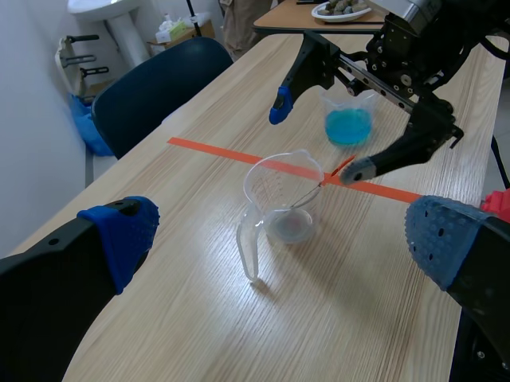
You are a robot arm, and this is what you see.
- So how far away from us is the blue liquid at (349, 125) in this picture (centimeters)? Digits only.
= 48.9
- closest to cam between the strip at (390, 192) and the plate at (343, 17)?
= strip
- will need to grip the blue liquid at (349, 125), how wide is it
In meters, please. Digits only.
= 0.071
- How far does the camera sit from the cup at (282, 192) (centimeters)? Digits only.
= 43.4
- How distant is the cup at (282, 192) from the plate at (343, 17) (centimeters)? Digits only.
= 68.1
